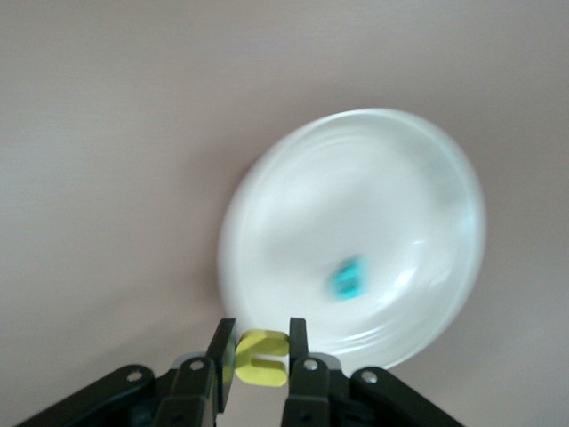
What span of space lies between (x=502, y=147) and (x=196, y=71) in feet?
0.833

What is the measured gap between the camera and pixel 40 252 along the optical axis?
216 mm

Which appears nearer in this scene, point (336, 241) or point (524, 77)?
point (336, 241)

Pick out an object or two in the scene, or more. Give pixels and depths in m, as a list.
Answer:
- beige plate (293, 196): 0.243 m

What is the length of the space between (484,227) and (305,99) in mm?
193

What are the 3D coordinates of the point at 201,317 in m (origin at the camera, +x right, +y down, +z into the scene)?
(-0.062, 0.074, 0.249)

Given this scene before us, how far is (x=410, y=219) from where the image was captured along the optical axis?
0.271 m

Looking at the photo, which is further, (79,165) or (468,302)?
(468,302)

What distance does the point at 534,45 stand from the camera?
281mm

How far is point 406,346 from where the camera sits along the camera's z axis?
0.277 m

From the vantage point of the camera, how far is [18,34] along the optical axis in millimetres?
195

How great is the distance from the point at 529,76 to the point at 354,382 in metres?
0.304

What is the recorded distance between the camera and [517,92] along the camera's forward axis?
0.285 meters

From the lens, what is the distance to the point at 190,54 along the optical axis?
21.9 centimetres

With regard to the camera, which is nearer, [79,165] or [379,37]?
[79,165]

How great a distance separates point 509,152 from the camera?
0.292 meters

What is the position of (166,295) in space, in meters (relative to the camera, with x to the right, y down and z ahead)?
(-0.084, 0.057, 0.240)

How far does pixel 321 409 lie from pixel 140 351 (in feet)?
0.639
